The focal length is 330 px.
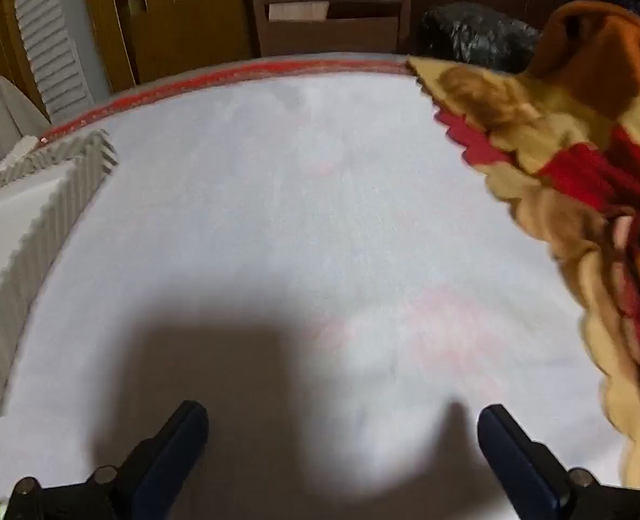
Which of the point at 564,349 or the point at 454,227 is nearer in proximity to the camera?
the point at 564,349

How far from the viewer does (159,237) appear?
17.7cm

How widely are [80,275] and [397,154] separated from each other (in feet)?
0.732

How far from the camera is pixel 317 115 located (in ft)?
0.876

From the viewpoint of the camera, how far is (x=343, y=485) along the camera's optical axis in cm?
9.4

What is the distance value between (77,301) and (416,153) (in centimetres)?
24.0

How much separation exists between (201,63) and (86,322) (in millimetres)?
833

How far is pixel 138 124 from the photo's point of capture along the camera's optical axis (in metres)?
0.300

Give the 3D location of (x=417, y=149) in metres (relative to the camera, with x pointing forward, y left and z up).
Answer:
(0.229, -0.070, 0.084)

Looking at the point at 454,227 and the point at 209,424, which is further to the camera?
the point at 454,227

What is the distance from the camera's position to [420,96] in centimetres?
30.3

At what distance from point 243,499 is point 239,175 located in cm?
18.6

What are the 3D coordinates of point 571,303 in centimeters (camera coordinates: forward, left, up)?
(13.9, -13.6, -1.8)

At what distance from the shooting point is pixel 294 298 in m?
0.146

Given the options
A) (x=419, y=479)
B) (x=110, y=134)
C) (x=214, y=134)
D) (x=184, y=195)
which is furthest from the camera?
(x=110, y=134)

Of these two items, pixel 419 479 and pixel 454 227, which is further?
pixel 454 227

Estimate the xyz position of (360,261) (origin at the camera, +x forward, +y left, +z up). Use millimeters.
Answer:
(159, -19, -1)

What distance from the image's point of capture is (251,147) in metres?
0.234

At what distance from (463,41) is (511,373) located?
0.645 m

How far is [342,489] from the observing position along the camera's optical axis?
0.093 metres

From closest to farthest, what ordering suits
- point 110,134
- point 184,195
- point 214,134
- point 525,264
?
1. point 525,264
2. point 184,195
3. point 214,134
4. point 110,134

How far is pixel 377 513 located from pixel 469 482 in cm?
3.7

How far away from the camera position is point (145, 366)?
4.93 inches
